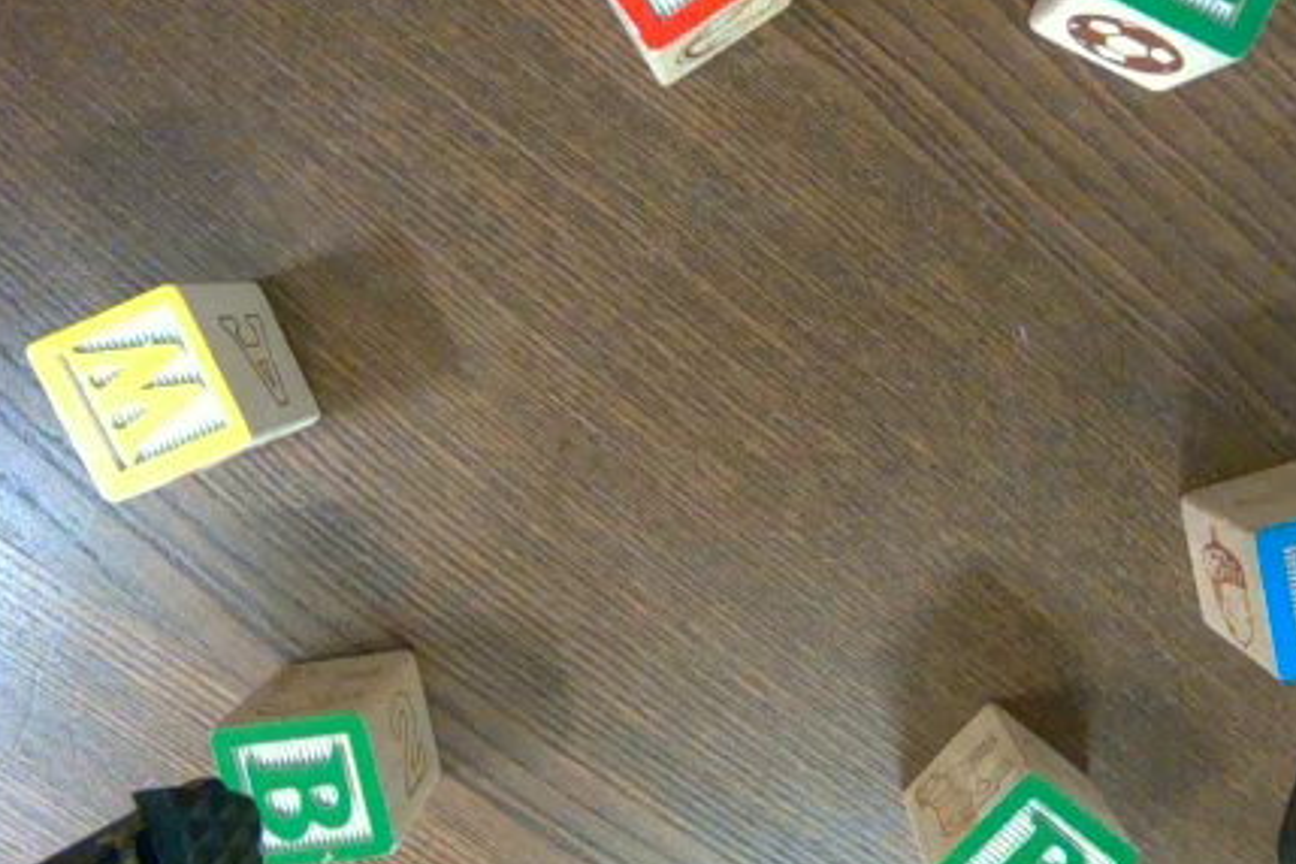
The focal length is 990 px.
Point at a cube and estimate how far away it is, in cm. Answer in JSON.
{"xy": [173, 379], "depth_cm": 16.8}
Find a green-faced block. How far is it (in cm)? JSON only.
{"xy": [1031, 856], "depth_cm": 18.6}
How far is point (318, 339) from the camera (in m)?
0.197
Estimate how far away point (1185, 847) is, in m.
0.220
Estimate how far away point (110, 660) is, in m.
0.210
